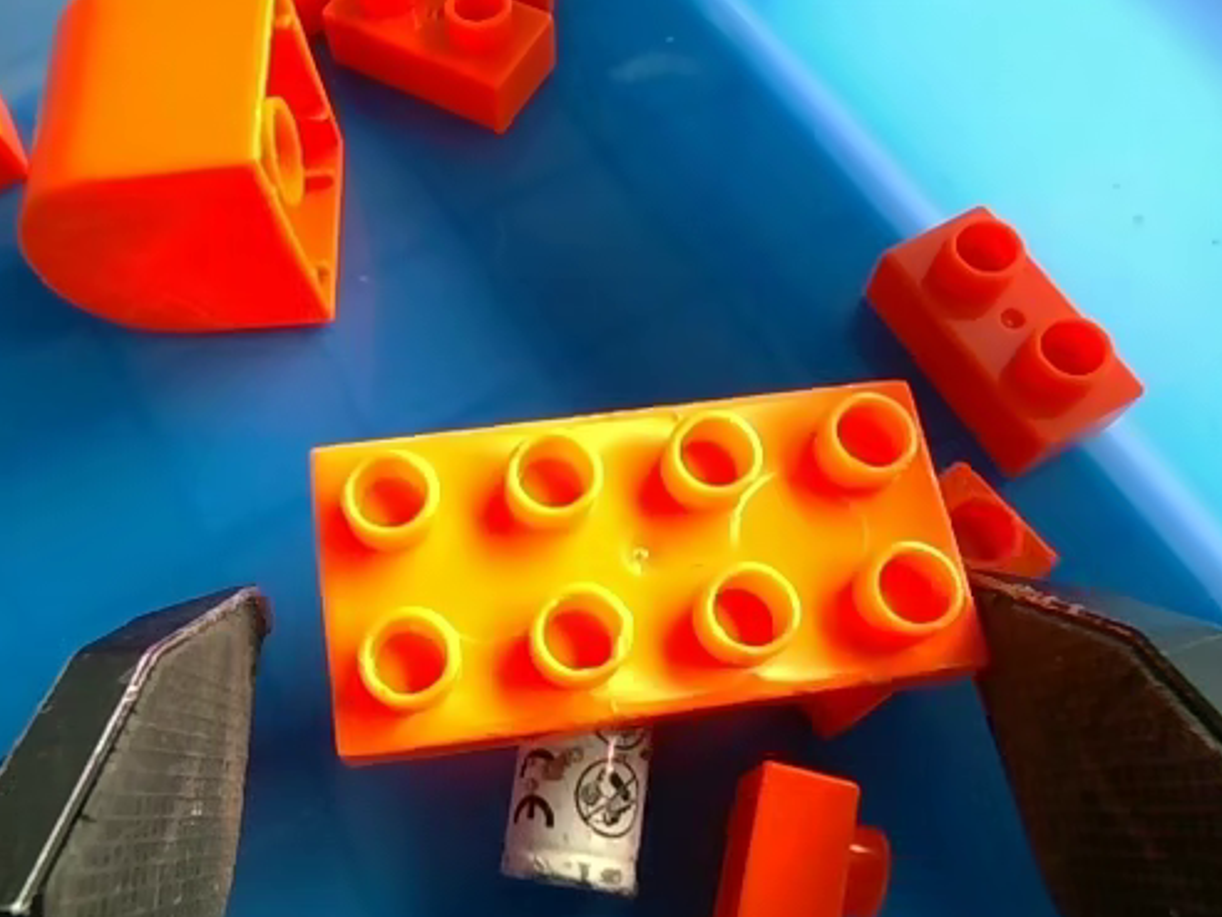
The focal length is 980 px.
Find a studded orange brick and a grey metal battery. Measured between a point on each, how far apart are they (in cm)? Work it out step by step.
Studded orange brick: pixel (637, 567), depth ≈ 8.9 cm
Grey metal battery: pixel (572, 811), depth ≈ 9.4 cm
Offset across the image ≈ 2.4 cm
Depth offset = 9.4 - 8.9 = 0.5 cm
Straight-line distance = √(offset across the image² + depth offset²) = √(2.4² + 0.5²) = 2.5 cm
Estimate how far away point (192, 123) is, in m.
0.105
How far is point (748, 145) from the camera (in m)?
0.134
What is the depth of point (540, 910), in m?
0.103
